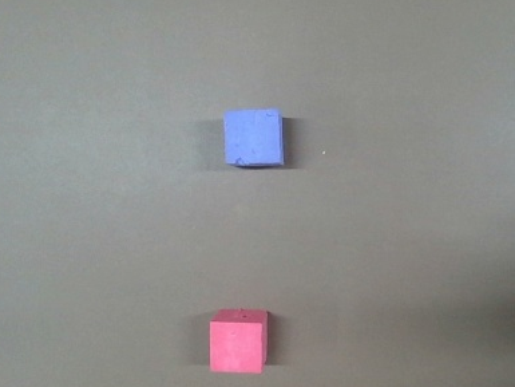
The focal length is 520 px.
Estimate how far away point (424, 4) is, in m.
0.609
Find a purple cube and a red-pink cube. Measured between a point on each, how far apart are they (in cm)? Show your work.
Purple cube: at (252, 129), depth ~ 56.9 cm
Red-pink cube: at (237, 330), depth ~ 59.0 cm
Gap across the image ~ 22.5 cm
Depth gap = 59.0 - 56.9 = 2.1 cm
Total distance = sqrt(gap across the image**2 + depth gap**2) = sqrt(22.5**2 + 2.1**2) = 22.6 cm
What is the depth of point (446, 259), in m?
0.636
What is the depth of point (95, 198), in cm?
63.6
